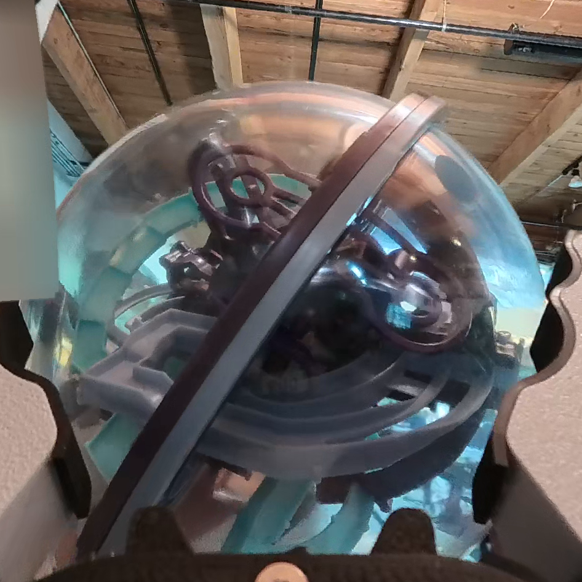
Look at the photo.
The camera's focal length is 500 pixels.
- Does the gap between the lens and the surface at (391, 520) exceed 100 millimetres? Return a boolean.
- False
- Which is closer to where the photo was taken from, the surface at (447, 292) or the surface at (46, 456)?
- The surface at (46, 456).
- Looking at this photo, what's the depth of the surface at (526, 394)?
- 78 millimetres.
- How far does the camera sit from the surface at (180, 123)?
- 129 millimetres.
